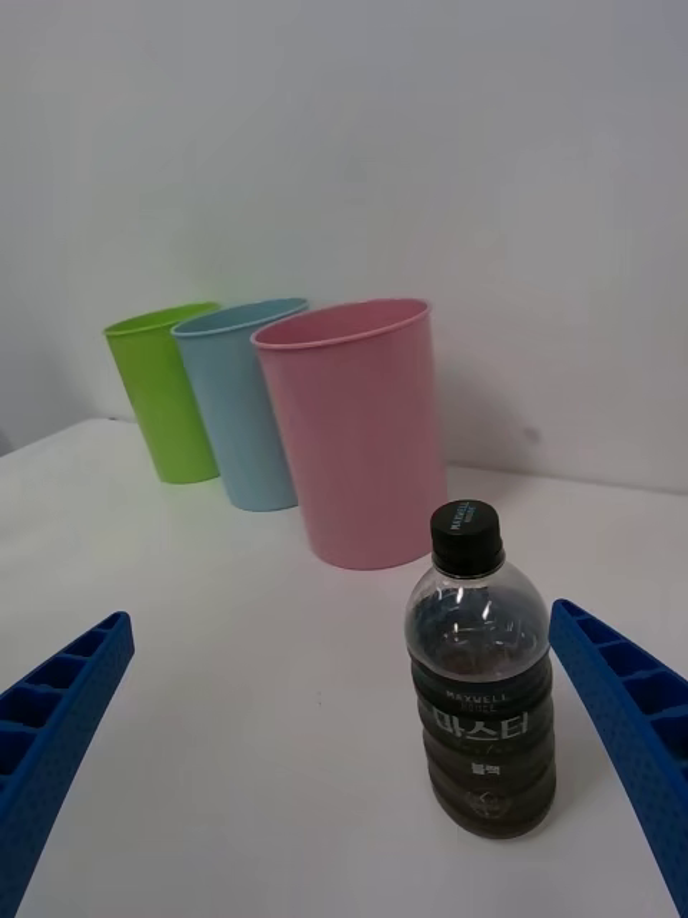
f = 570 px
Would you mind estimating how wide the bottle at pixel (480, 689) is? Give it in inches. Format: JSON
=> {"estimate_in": 2.5}
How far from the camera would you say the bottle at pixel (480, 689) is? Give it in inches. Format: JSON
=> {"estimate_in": 9.7}
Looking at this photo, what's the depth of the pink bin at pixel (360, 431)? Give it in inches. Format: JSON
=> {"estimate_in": 18.5}
